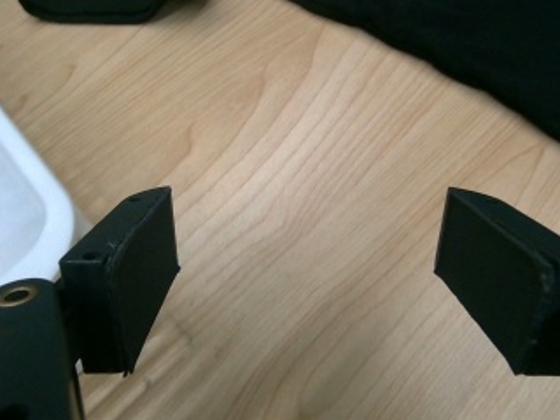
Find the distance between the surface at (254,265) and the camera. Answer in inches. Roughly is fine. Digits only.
6

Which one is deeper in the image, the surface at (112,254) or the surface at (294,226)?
surface at (294,226)

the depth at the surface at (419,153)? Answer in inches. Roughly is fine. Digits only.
7

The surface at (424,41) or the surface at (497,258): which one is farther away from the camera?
surface at (424,41)

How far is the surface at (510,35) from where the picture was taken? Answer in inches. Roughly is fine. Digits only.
8

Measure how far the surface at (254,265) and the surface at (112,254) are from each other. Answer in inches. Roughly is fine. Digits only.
4

